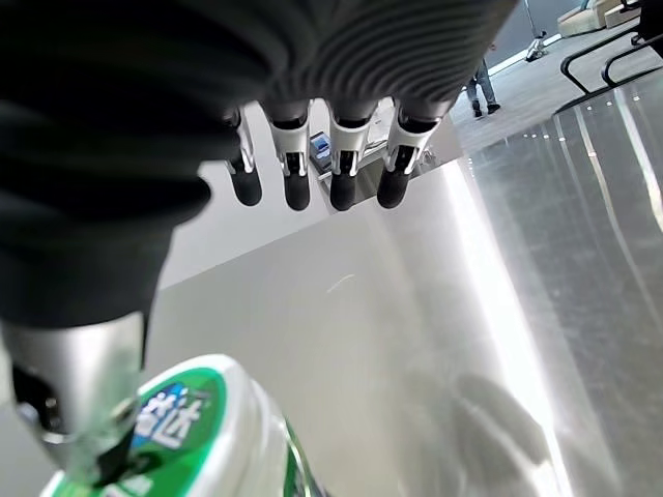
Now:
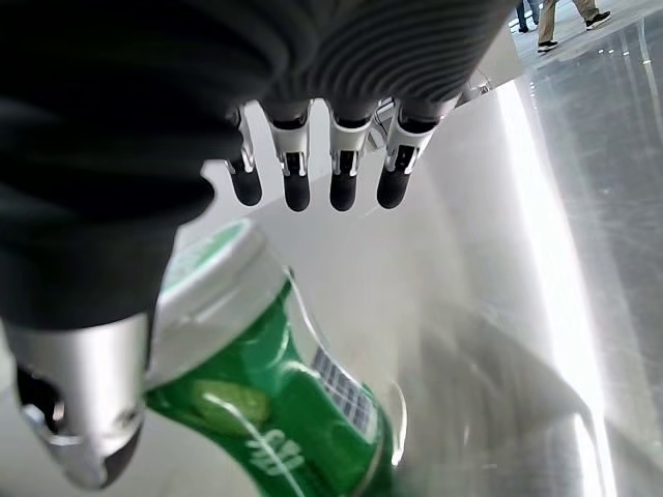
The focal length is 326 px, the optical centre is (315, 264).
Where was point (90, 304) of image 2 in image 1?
on the gripper
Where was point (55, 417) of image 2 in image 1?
on the gripper
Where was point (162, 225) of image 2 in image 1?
on the gripper
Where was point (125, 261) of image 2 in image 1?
on the gripper
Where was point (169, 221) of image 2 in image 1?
on the gripper
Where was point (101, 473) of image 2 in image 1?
on the gripper
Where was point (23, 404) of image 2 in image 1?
on the gripper
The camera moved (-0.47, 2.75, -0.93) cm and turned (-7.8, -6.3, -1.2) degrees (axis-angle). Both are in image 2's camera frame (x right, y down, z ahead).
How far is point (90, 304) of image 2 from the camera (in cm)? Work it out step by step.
In image 1: it moves with the camera, so can't triangulate
Depth ≈ 5.2 cm
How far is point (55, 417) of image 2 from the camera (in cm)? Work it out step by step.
In image 1: it moves with the camera, so can't triangulate
Depth ≈ 5.9 cm
